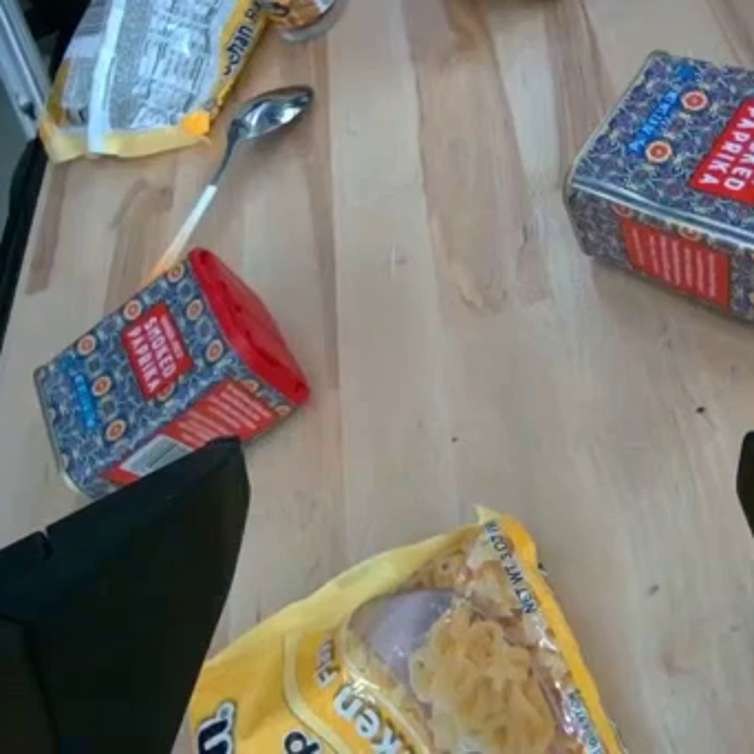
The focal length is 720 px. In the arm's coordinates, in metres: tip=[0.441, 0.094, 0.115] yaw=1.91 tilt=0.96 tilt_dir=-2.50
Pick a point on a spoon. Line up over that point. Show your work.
Spoon: pixel (274, 111)
Going straight down, the gripper lands at: (643, 615)
Error right in the picture ≈ -0.141 m
Error up in the picture ≈ 0.243 m
Picture right, in the arm's axes = (cos(yaw), sin(yaw)) = (cos(1.91), sin(1.91)) = (-0.333, 0.943)
Picture up, in the arm's axes = (-sin(yaw), cos(yaw)) = (-0.943, -0.333)
Move = error right * picture right + error up * picture up = -0.141 * (-0.333, 0.943) + 0.243 * (-0.943, -0.333) = (-0.182, -0.214) m
Goal = tip + move = (0.441, 0.094) + (-0.182, -0.214) = (0.259, -0.120) m
Length of the move = sqrt((-0.182)^2 + (-0.214)^2) = 0.281 m
Lined up before moving (within 0.02 m)? 0.281 >= 0.02, so no
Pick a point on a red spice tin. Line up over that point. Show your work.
Red spice tin: pixel (179, 378)
Going straight down, the gripper lands at: (643, 615)
Error right in the picture ≈ -0.138 m
Error up in the picture ≈ 0.078 m
Picture right, in the arm's axes = (cos(yaw), sin(yaw)) = (cos(1.91), sin(1.91)) = (-0.333, 0.943)
Picture up, in the arm's axes = (-sin(yaw), cos(yaw)) = (-0.943, -0.333)
Move = error right * picture right + error up * picture up = -0.138 * (-0.333, 0.943) + 0.078 * (-0.943, -0.333) = (-0.028, -0.156) m
Goal = tip + move = (0.441, 0.094) + (-0.028, -0.156) = (0.413, -0.062) m
Length of the move = sqrt((-0.028)^2 + (-0.156)^2) = 0.158 m
Lined up before moving (within 0.02 m)? 0.158 >= 0.02, so no
